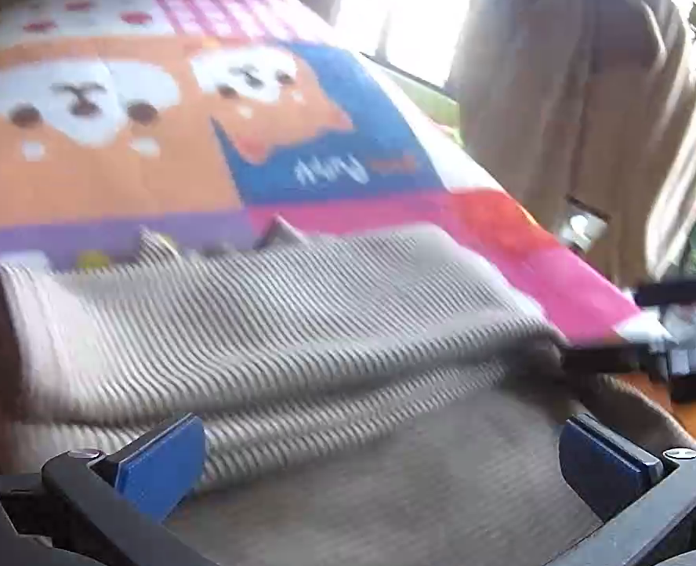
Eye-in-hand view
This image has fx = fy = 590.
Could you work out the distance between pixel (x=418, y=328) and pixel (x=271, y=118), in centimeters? approximately 25.4 cm
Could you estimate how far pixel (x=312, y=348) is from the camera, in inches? approximately 9.9 in
